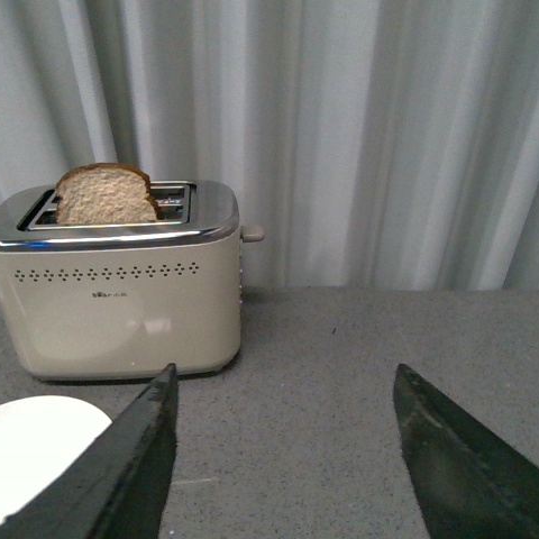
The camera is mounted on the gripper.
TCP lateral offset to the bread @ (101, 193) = left: 14.5 cm
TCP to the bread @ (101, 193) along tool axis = 34.0 cm
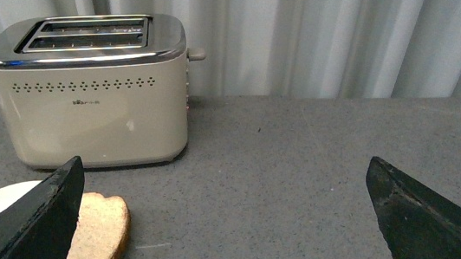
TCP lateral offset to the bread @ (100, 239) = left: 10.3 cm
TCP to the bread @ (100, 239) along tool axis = 15.4 cm
